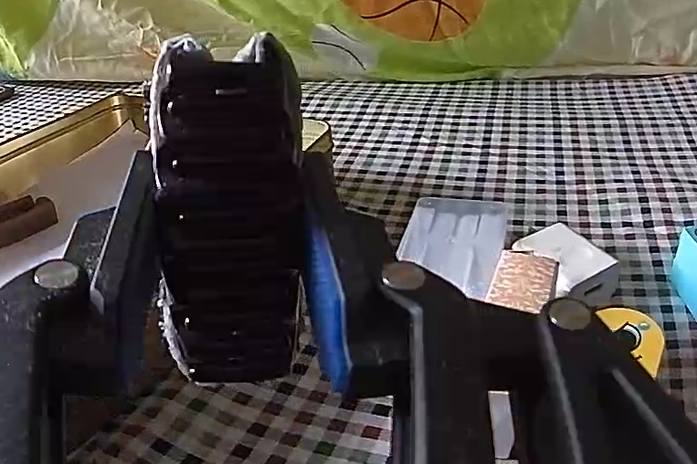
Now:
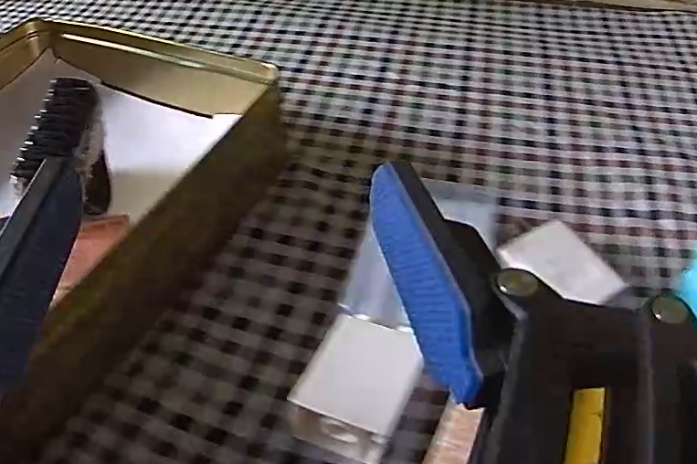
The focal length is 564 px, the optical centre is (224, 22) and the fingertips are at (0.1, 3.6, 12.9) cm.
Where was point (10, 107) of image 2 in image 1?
[95, 167]
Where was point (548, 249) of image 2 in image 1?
[552, 242]
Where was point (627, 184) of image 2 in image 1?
[624, 204]
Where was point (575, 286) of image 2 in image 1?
[571, 264]
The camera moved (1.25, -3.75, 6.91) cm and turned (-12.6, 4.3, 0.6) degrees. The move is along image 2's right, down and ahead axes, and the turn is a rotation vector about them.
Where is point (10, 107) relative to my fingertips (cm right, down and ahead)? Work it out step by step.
Match in image 1: (95, 167)
Lens distortion: small
Without the rotation = (95, 167) rotated by (12.6, -4.3, -0.6) degrees = (55, 43)
Parallax in y = 43 - 107 = -64 px
Pixels from centre = 43 - 22 = 21 px
Depth = (focal length * move down - pixels from centre * move ahead) / parallax = (564 * (-3.75) - 21 * 6.91) / (-64) = (-2115 - 145.11) / (-64) = -2260.11 / (-64) = 35.3 cm
Right of the camera ~ -14.2 cm
Down from the camera ~ 5.6 cm
From the fingertips = (right, down, depth) - fingertips = (-14.2, 5.6, 35.3) - (0.1, 3.6, 12.9) = (-14.3, 2.0, 22.4) cm
Is that point where the fingertips would close? no
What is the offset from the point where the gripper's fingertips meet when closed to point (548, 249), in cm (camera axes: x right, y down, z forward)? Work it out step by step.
Match in image 1: (552, 242)
Lens distortion: noticeable, but triangulation still works here
Without the rotation = (552, 242) rotated by (12.6, -4.3, -0.6) degrees = (483, 100)
Parallax in y = 100 - 249 = -149 px
Pixels from centre = 100 - 22 = 78 px
Depth = (focal length * move down - pixels from centre * move ahead) / parallax = (564 * (-3.75) - 78 * 6.91) / (-149) = (-2115 - 538.98) / (-149) = -2653.98 / (-149) = 17.8 cm
Right of the camera ~ 12.5 cm
Down from the camera ~ 8.8 cm
From the fingertips = (right, down, depth) - fingertips = (12.5, 8.8, 17.8) - (0.1, 3.6, 12.9) = (12.4, 5.2, 4.9) cm
Is that point where the fingertips would close? no
